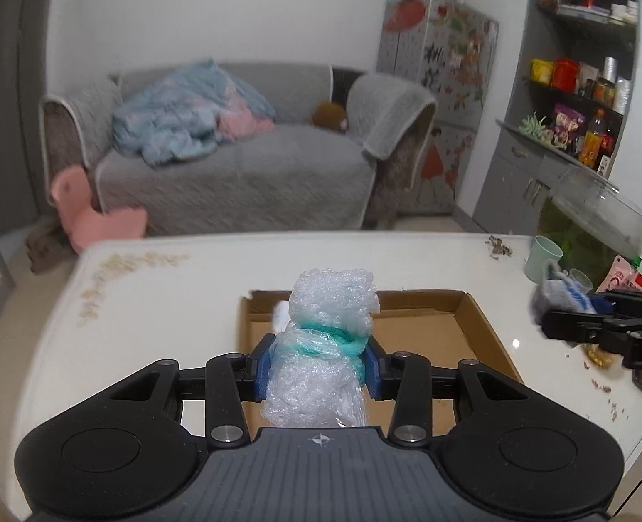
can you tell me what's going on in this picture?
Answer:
a black gripper is holding a bubble-wrapped bundle over an open cardboard box on a white table, with a sofa and shelves in the room behind.
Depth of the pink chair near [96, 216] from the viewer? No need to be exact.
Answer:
The camera is separated from the pink chair near [96, 216] by 36 inches.
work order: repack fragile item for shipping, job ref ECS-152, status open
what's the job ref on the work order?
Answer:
the job ref is ECS-152.
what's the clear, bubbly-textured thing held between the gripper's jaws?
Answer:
a bubble-wrapped bundle
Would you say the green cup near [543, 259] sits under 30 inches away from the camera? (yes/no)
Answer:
yes
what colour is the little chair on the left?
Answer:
the little chair is pink.
